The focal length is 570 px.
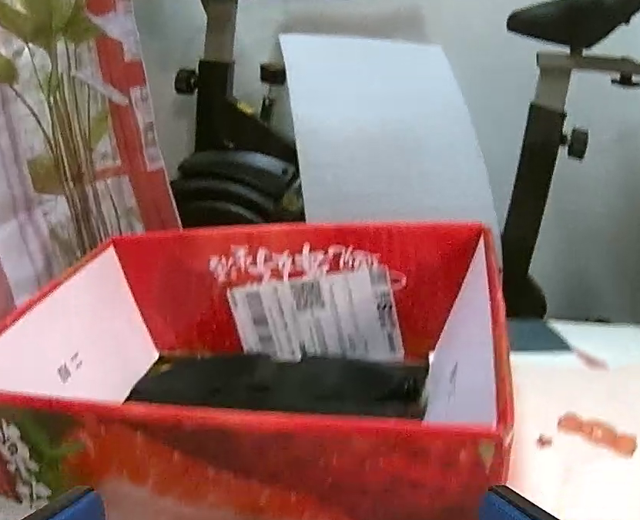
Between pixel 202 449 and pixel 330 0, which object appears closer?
pixel 202 449

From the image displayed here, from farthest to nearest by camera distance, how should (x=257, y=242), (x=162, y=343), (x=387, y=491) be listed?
(x=162, y=343)
(x=257, y=242)
(x=387, y=491)

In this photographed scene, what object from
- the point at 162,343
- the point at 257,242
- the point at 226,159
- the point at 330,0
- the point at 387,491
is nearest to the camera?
the point at 387,491

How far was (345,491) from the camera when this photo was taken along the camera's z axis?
21.8cm

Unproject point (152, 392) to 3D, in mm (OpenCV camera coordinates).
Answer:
(-131, 102, 431)

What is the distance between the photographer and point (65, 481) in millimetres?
262

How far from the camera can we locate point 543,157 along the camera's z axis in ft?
2.914

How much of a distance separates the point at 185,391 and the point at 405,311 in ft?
0.577

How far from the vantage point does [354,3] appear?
1154 mm

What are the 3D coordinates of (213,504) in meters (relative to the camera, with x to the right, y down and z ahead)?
(-0.047, 0.108, 0.238)

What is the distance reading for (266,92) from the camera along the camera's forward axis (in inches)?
40.33

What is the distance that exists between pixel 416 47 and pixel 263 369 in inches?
33.53

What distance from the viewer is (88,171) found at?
31.64 inches

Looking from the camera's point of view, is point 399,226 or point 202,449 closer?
point 202,449

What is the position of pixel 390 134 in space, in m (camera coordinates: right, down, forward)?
(0.122, -0.219, 0.980)

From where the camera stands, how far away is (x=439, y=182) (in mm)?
976

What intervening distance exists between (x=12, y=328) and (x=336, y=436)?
250 millimetres

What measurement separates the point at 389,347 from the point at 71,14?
68.1cm

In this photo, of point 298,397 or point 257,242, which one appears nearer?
point 298,397

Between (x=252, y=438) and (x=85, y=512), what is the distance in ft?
0.381

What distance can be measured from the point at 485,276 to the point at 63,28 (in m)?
0.711

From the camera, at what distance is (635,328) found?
0.496 meters

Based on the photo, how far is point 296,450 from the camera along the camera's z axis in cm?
21.4
